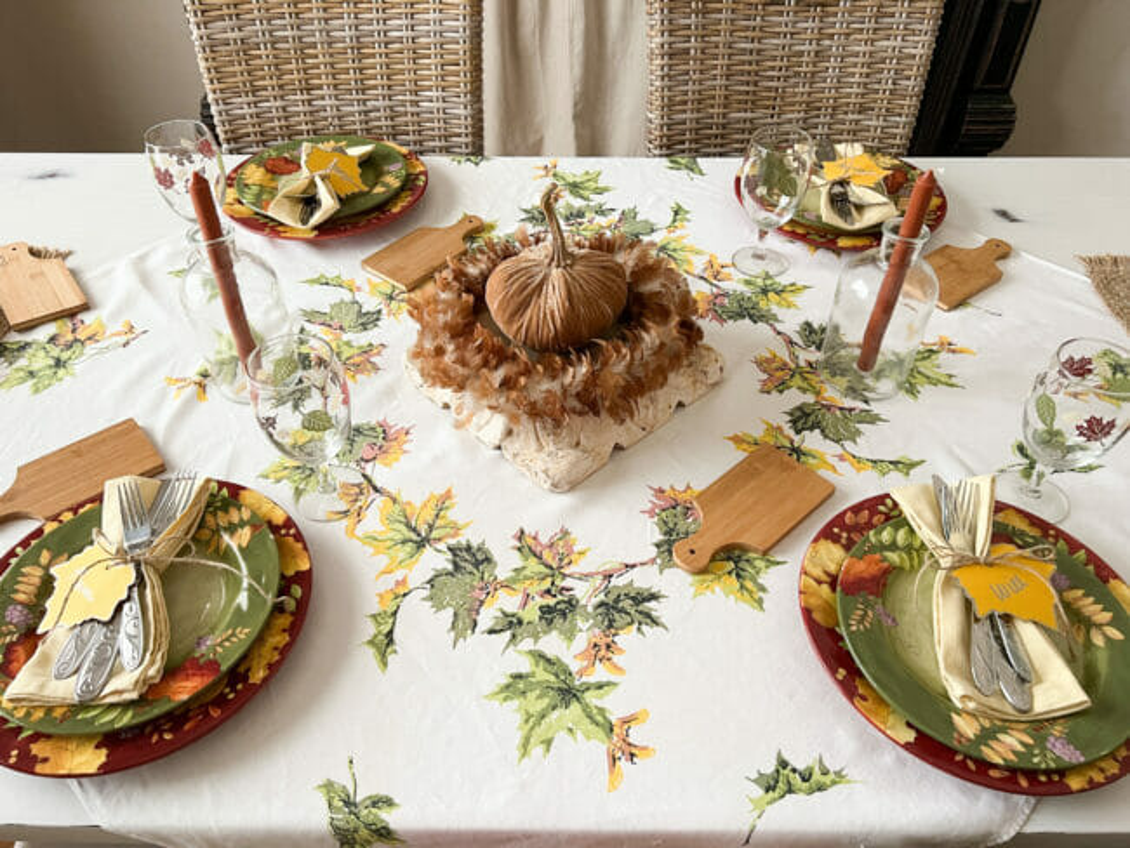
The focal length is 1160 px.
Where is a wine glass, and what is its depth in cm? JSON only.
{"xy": [305, 416], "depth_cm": 102.7}
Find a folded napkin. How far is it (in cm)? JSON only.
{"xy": [958, 621], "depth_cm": 92.9}
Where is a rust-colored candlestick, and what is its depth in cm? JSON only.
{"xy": [896, 271], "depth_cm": 112.7}
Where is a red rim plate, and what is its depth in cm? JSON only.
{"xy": [884, 711], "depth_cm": 88.8}
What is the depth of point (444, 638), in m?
0.96
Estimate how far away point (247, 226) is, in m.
1.36
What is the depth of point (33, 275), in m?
1.30
